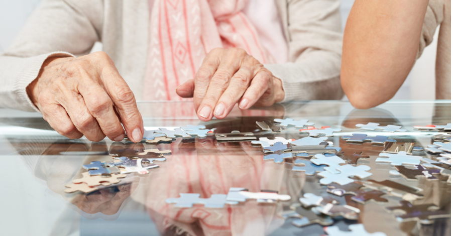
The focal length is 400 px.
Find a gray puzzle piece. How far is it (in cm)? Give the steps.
Pixel: (198, 200)
Opposite edges: (165, 200), (238, 202)
Size in the image = √((238 - 165)² + (202 - 200)²) = 73 px
Real size ≈ 5.4 cm
Distance from the camera = focal length × real size / size in the image = 400 × 5.4 / 73 = 29.6 cm
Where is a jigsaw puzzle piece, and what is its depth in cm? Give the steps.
Pixel: (255, 196)
Opposite edges: (228, 194), (290, 198)
Size in the image = √((290 - 228)² + (198 - 194)²) = 62 px
Real size ≈ 4.7 cm
Distance from the camera = focal length × real size / size in the image = 400 × 4.7 / 62 = 30.3 cm
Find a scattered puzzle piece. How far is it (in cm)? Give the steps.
Pixel: (419, 212)
Opposite edges: (386, 208), (449, 215)
Size in the image = √((449 - 386)² + (215 - 208)²) = 63 px
Real size ≈ 4.3 cm
Distance from the camera = focal length × real size / size in the image = 400 × 4.3 / 63 = 27.3 cm
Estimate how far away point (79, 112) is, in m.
0.44
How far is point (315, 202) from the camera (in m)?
0.28
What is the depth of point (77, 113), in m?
0.44
